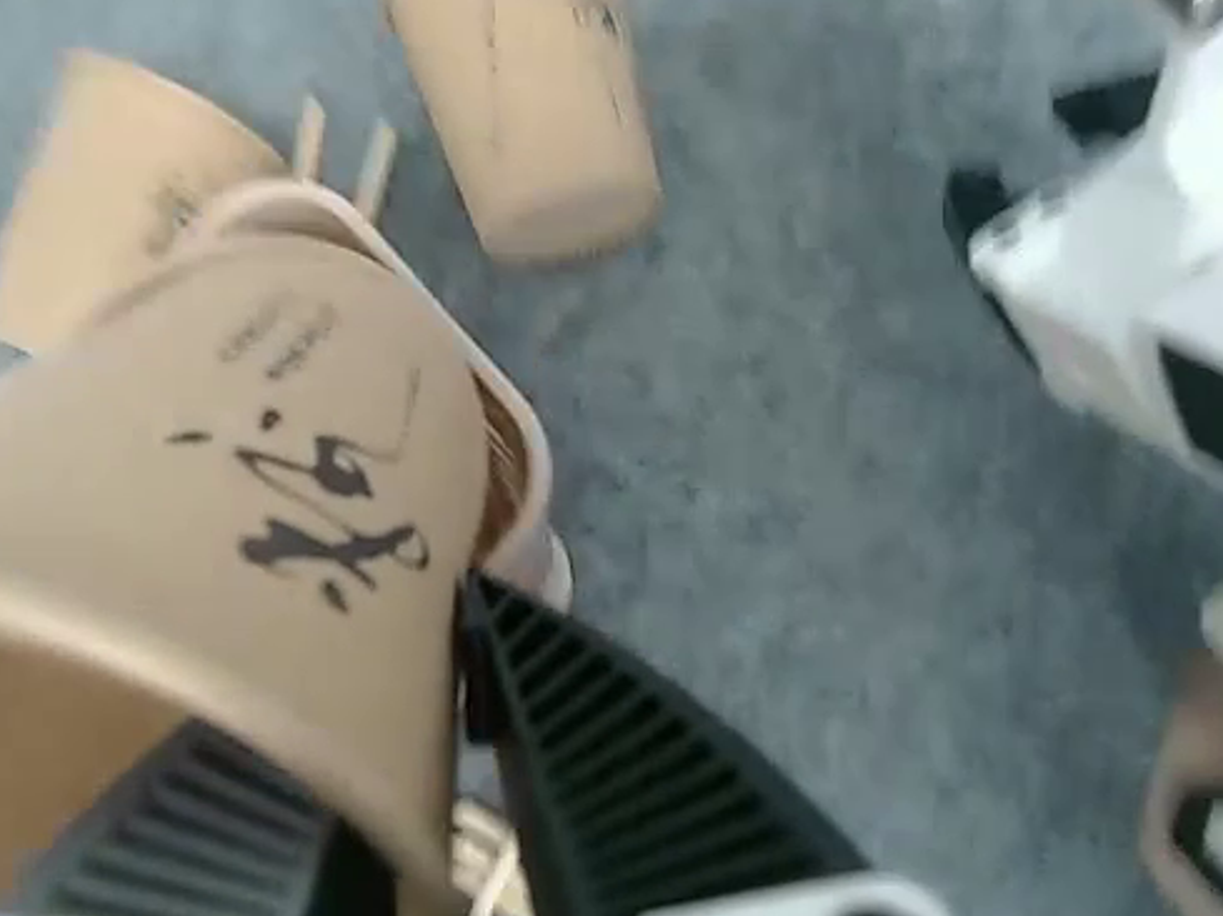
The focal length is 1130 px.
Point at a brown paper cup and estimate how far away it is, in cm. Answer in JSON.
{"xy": [508, 18], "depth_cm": 31.2}
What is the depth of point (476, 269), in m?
0.362
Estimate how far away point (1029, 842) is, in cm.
27.8
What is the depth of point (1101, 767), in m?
0.279
